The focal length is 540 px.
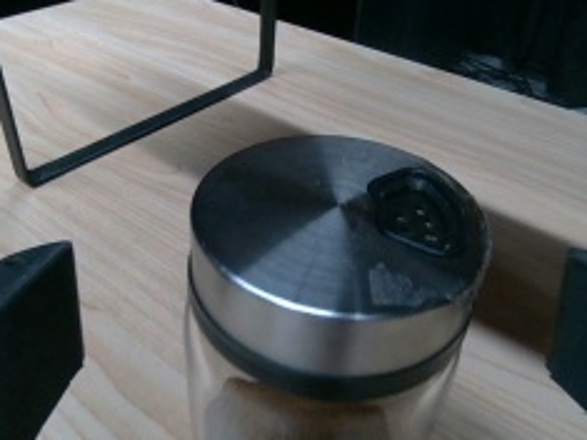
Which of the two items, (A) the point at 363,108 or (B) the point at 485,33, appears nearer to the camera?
(A) the point at 363,108

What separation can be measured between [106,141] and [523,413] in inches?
7.78

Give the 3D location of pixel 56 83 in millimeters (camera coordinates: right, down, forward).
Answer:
(-131, -75, 294)

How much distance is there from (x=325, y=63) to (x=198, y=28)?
99 millimetres

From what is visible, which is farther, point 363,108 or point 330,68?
point 330,68

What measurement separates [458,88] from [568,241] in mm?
133

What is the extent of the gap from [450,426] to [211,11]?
13.67 inches

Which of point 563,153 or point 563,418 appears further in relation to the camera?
point 563,153

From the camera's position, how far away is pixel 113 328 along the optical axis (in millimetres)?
162

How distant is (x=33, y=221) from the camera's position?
199 millimetres

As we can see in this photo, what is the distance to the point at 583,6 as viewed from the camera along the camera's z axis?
170.0 centimetres

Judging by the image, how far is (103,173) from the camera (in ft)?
0.745

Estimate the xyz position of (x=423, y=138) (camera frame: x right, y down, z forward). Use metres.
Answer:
(0.062, -0.039, 0.264)

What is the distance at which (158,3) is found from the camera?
1.352ft

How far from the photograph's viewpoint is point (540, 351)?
166 mm

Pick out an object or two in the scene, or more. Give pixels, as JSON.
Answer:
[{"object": "jar", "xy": [323, 343]}]

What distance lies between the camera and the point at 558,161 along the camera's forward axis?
0.257 metres

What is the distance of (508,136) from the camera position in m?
0.273
